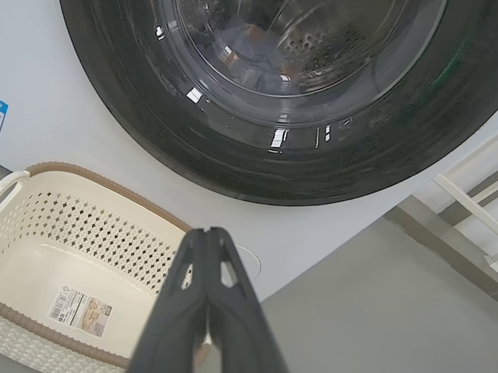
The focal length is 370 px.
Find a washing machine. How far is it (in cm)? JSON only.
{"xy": [264, 60], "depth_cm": 42.3}
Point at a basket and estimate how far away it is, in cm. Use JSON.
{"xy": [69, 248], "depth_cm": 52.8}
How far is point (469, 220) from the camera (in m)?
1.37
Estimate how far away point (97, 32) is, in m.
0.36
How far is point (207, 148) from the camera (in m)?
0.43
